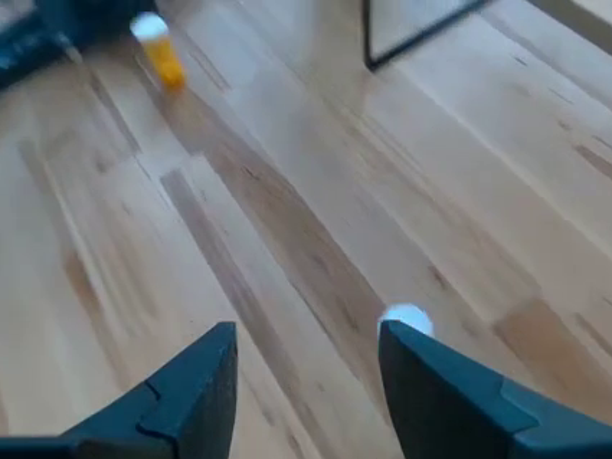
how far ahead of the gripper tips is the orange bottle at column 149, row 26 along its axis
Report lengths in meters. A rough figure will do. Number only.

0.35

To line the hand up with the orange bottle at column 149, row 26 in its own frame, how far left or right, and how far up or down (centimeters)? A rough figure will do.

left 12; up 10

